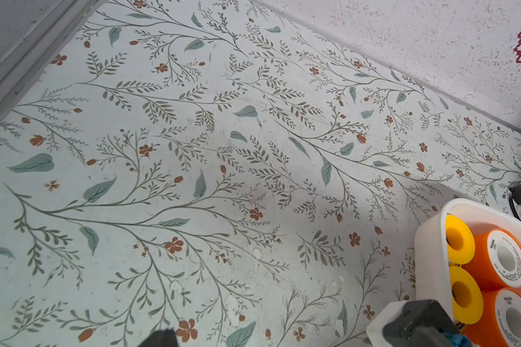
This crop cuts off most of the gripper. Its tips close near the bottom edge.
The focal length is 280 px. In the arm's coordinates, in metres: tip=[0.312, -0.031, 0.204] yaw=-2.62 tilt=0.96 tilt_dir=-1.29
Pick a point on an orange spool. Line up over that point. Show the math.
Orange spool: at (497, 267)
Spot straight below the gripper: (234, 336)
Error right in the picture ≈ 0.300 m
Error up in the picture ≈ 0.068 m
Picture right, in the arm's axes = (cos(yaw), sin(yaw)) = (cos(-2.62), sin(-2.62)) = (-0.867, -0.498)
Picture up, in the arm's axes = (-sin(yaw), cos(yaw)) = (0.498, -0.867)
Move = error right × picture right + error up × picture up = 0.300 × (-0.867, -0.498) + 0.068 × (0.498, -0.867) = (-0.226, -0.208) m
Goal = tip + move = (0.312, -0.031) + (-0.226, -0.208) = (0.086, -0.239) m
Distance to move = √((-0.226)² + (-0.208)²) = 0.307 m
Lined up before moving (within 0.02 m)? 0.307 ≥ 0.02, so no
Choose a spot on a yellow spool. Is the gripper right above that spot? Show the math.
Yellow spool: at (460, 244)
Spot straight below the gripper: (234, 336)
Error right in the picture ≈ 0.260 m
Error up in the picture ≈ 0.093 m
Picture right, in the arm's axes = (cos(yaw), sin(yaw)) = (cos(-2.62), sin(-2.62)) = (-0.867, -0.498)
Picture up, in the arm's axes = (-sin(yaw), cos(yaw)) = (0.498, -0.867)
Move = error right × picture right + error up × picture up = 0.260 × (-0.867, -0.498) + 0.093 × (0.498, -0.867) = (-0.179, -0.210) m
Goal = tip + move = (0.312, -0.031) + (-0.179, -0.210) = (0.133, -0.241) m
Distance to move = √((-0.179)² + (-0.210)²) = 0.276 m
Lined up (within 0.02 m)? 0.276 ≥ 0.02, so no
